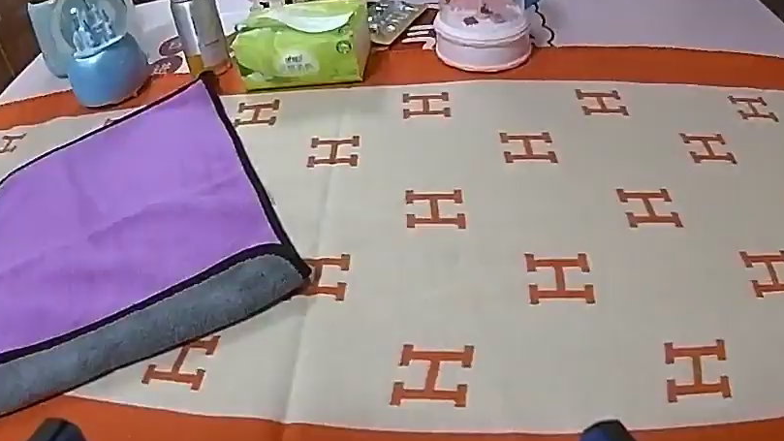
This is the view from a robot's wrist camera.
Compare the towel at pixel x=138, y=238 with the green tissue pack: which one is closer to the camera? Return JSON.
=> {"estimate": "towel"}
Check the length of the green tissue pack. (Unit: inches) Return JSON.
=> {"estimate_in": 5.8}
